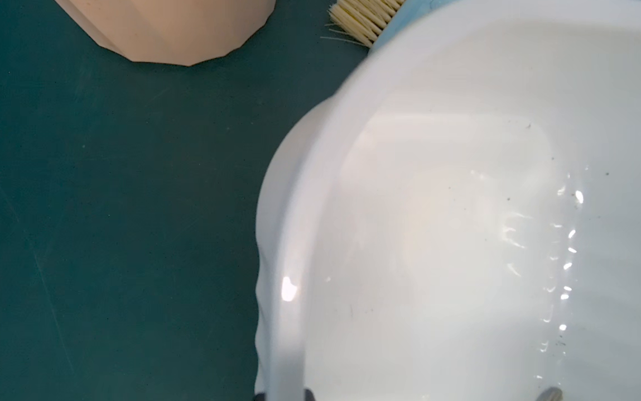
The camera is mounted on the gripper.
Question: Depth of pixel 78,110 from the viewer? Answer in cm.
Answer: 20.9 centimetres.

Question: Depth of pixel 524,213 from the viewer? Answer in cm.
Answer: 16.1 centimetres.

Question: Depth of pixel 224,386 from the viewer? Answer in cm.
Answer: 19.6 centimetres.

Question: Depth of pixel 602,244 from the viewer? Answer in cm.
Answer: 16.2 centimetres.

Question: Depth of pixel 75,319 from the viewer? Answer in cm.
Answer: 18.9 centimetres.

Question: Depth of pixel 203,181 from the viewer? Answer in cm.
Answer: 21.4 centimetres.

